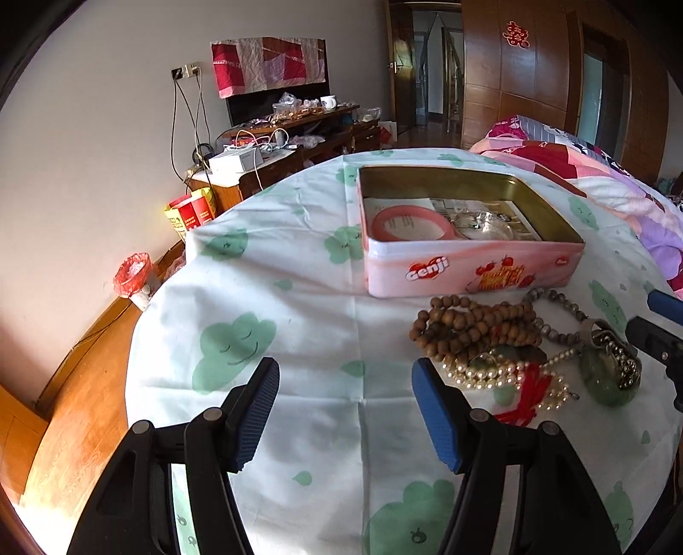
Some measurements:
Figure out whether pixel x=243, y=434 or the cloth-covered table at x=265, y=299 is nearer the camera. Pixel x=243, y=434
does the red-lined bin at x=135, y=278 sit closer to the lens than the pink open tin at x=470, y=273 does No
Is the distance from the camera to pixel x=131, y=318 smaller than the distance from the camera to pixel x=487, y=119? Yes
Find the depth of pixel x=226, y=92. 36.6 in
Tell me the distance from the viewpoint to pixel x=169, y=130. 35.9 in
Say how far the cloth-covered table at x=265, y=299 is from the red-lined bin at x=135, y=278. 43.7 in
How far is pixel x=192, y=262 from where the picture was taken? 8.1 in
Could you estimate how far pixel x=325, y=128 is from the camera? 59.9 in
